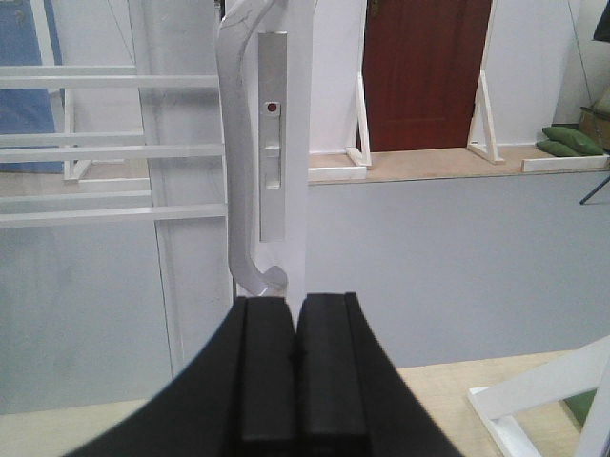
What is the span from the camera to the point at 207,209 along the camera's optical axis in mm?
478

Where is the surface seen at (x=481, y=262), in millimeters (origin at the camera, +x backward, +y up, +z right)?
(-2026, -223, 801)

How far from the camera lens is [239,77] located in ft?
1.306

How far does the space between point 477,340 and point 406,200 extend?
1.131 metres

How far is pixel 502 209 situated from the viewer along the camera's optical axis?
250.4 centimetres

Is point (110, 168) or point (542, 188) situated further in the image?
point (542, 188)

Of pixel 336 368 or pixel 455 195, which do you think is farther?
pixel 455 195

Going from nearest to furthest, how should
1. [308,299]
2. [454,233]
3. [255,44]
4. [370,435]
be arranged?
1. [370,435]
2. [308,299]
3. [255,44]
4. [454,233]

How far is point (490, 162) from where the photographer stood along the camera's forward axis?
308.8 cm

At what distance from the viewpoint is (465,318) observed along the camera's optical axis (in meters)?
1.668

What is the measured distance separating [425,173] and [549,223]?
773 mm

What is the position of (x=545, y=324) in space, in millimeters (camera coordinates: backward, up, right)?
(-1645, -395, 869)

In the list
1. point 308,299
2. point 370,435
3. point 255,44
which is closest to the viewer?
point 370,435

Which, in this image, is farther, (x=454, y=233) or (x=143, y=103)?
(x=454, y=233)

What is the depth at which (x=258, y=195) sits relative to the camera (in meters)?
0.492

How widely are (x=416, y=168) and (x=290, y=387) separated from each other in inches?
119.50

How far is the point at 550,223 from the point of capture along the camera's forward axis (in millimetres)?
2369

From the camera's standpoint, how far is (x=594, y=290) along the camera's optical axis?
1833 mm

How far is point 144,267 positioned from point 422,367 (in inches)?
43.93

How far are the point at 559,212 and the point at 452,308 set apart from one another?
3.800 ft

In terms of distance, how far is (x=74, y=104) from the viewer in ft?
1.457

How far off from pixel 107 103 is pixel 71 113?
3.7 centimetres

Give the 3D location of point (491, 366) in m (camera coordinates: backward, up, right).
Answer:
(-1.410, -0.464, 0.583)
